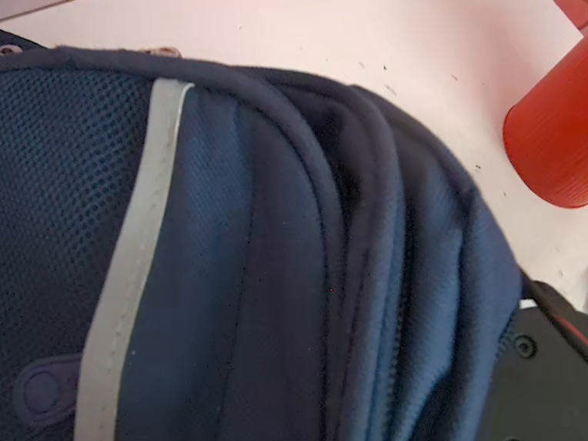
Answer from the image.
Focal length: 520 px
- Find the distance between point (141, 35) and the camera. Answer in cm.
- Maybe 38.8 cm.
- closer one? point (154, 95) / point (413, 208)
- Point (413, 208) is closest.
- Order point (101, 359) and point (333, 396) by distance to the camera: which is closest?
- Point (333, 396) is closer to the camera.
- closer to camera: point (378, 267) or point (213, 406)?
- Point (378, 267) is nearer the lens.
